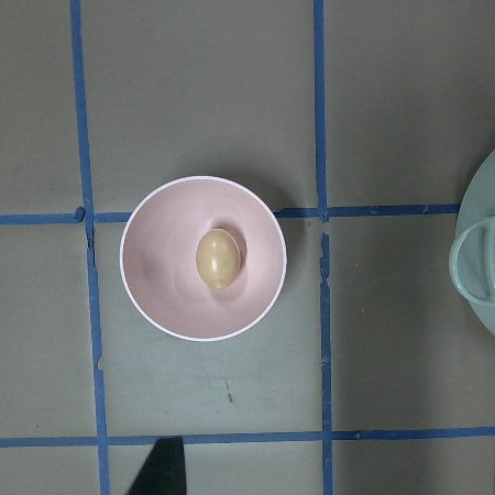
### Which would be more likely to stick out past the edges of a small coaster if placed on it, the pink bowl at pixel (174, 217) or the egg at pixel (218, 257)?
The pink bowl

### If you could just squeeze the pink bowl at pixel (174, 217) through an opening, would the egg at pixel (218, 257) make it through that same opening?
Yes

